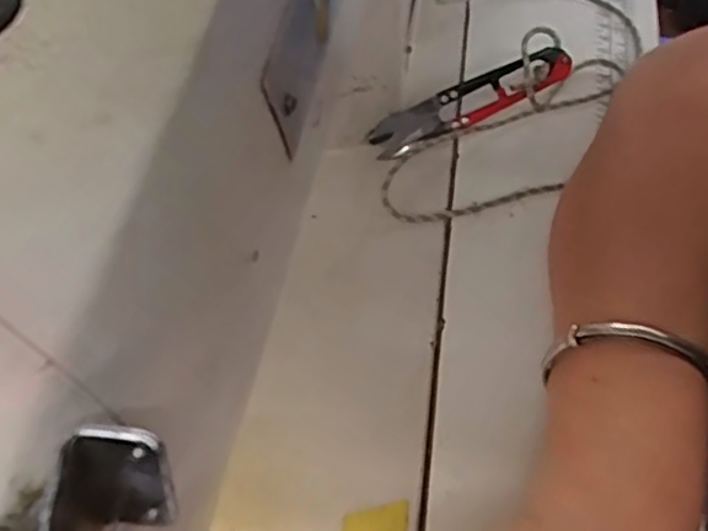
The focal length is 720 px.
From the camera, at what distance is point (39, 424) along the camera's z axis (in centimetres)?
8.7

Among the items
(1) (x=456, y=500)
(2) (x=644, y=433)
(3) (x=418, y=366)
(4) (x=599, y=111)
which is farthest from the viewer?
(4) (x=599, y=111)

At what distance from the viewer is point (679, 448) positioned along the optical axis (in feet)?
0.748

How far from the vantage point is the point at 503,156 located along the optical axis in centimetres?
37.5

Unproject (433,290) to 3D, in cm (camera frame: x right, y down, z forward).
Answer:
(3.7, 1.2, 33.6)

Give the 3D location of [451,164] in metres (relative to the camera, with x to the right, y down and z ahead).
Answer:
(0.050, -0.052, 0.367)

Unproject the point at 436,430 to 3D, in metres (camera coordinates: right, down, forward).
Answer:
(0.035, 0.070, 0.304)

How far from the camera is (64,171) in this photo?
0.099m

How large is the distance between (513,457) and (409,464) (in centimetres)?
4.2

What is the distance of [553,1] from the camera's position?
16.66 inches

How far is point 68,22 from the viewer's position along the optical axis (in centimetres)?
11.0

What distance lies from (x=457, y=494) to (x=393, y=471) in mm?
28

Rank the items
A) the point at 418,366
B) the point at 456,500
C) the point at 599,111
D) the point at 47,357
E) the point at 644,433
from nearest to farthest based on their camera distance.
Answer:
the point at 47,357, the point at 644,433, the point at 456,500, the point at 418,366, the point at 599,111

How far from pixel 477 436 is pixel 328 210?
131mm

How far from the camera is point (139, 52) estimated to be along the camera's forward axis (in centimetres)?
11.2

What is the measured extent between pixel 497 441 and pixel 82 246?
0.232m

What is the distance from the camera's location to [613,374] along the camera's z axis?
0.243 m

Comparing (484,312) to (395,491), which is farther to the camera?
(484,312)

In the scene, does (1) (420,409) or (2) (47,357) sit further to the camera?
(1) (420,409)

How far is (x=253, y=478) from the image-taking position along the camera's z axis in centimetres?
29.0

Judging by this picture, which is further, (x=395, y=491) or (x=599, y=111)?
(x=599, y=111)

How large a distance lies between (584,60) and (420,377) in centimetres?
21.4
